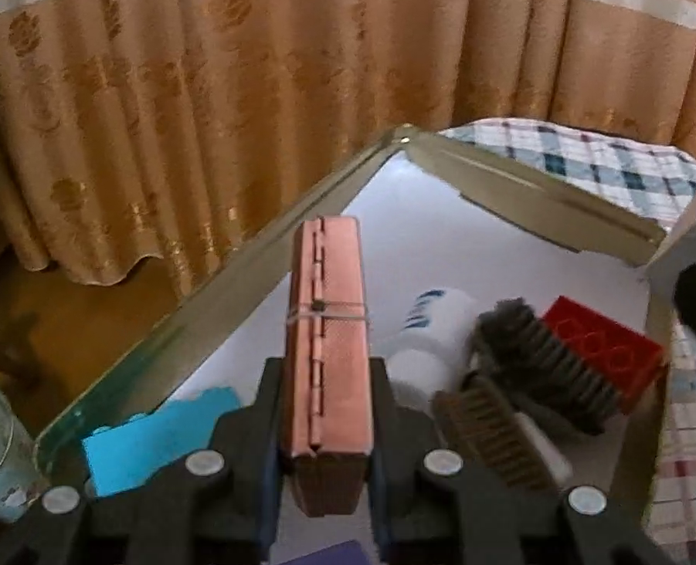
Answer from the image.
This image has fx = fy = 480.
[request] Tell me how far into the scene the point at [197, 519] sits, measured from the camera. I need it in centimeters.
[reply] 7 centimeters.
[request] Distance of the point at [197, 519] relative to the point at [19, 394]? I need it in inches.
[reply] 40 inches.
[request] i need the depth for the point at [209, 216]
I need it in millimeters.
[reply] 812 millimeters.
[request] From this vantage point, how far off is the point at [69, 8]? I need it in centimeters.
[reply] 59 centimeters.
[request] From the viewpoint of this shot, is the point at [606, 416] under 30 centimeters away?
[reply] Yes.
